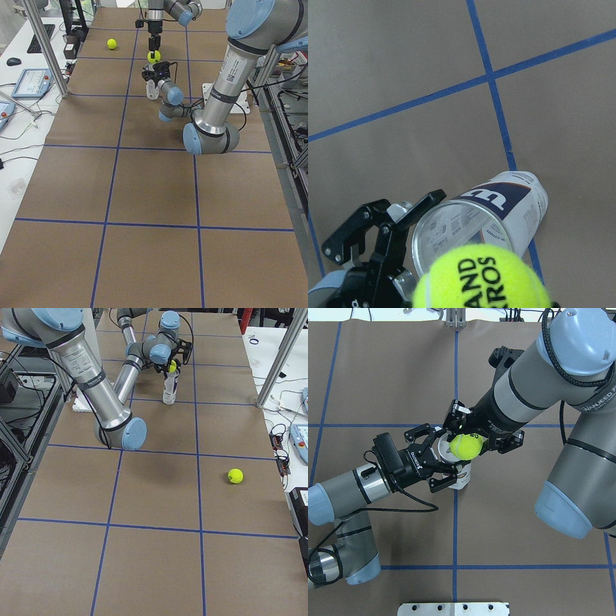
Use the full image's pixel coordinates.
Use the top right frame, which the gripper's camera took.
**Farther one, the point at (560,276) or the ball at (483,279)?**
The point at (560,276).

**Say the depth of the point at (505,258).**
5.3 inches.

**At what distance from the camera does the point at (487,77) appear?**
15.5 inches.

**Which of the point at (592,63) and the point at (482,142) is at the front, depth-wise?**
The point at (592,63).

